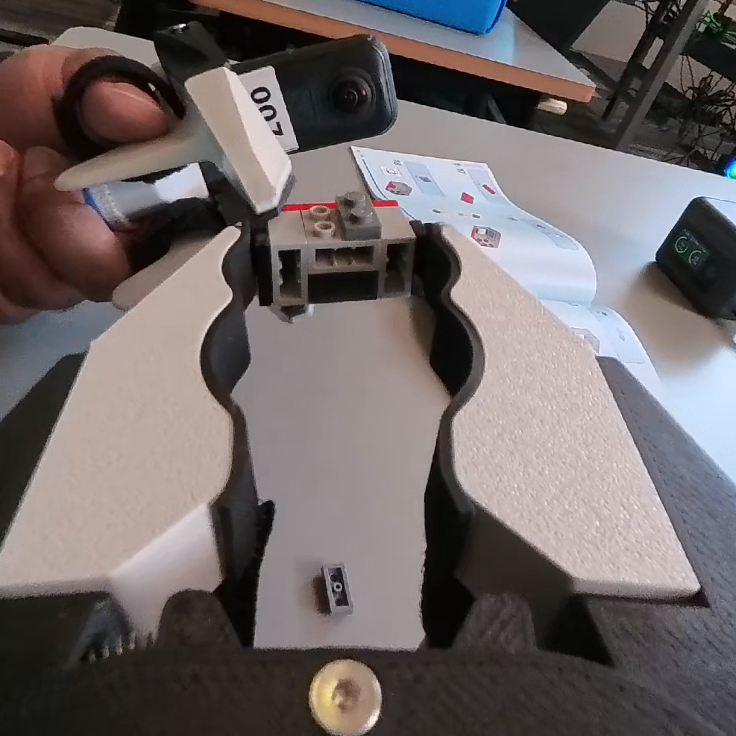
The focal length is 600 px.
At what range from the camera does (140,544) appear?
6.8cm

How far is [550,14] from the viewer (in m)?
1.369

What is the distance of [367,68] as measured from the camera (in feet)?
0.835

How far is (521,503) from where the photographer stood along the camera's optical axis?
0.247ft

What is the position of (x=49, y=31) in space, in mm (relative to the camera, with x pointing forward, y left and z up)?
(2447, 1433, 1519)

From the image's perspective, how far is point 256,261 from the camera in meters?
0.130

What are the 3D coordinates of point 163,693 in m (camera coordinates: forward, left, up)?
(0.054, 0.017, -0.027)

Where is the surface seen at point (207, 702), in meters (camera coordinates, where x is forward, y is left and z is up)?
(0.054, 0.014, -0.027)

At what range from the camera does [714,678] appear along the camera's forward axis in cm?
6.2

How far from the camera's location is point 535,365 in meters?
0.095

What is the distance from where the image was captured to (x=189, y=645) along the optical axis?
0.061 m

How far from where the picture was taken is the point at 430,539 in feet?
0.733
